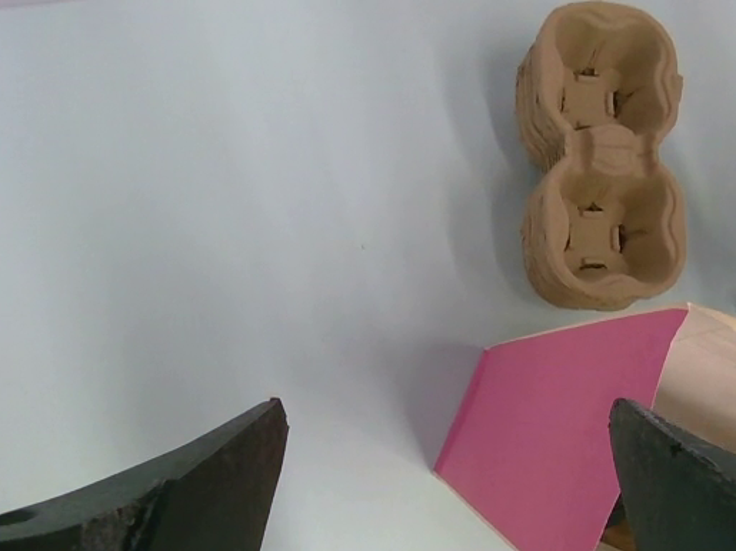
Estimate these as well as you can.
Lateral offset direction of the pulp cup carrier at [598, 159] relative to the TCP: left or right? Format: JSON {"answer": "right"}
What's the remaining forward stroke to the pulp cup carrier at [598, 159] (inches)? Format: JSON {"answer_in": 10.5}
